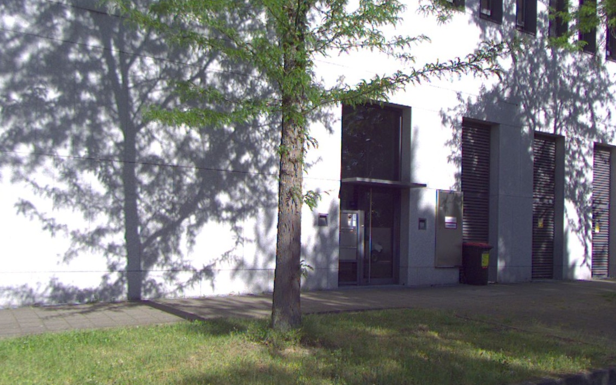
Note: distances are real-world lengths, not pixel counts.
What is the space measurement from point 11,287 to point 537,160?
47.5ft

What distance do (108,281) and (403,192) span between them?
24.1ft

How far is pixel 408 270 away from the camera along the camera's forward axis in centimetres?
1326

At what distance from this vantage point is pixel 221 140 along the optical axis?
10.6 m

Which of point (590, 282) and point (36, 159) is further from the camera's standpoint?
point (590, 282)

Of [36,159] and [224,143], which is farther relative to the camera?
[224,143]

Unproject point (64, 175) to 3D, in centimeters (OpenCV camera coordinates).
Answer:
(-415, -29, 896)

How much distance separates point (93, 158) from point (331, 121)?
5269 mm

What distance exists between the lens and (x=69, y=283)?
29.3 ft

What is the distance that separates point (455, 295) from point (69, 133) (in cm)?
782

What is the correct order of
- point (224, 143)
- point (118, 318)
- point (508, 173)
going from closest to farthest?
point (118, 318), point (224, 143), point (508, 173)

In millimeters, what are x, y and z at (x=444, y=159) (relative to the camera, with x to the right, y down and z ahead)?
(3515, -807, 14137)

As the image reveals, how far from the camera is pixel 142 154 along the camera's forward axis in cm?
974

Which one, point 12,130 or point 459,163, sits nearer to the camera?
point 12,130

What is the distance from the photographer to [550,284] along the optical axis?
13.4 meters

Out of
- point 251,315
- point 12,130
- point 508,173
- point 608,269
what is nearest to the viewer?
point 251,315

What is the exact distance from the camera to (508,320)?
27.9ft

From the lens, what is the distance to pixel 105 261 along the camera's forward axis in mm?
9275

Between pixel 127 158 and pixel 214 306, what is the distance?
10.2ft

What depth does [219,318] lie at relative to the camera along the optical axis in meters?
7.35

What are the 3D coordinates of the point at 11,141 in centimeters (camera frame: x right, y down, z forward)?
(-482, -79, 855)

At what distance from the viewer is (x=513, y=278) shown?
14.7m

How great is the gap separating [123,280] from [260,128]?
3997 mm
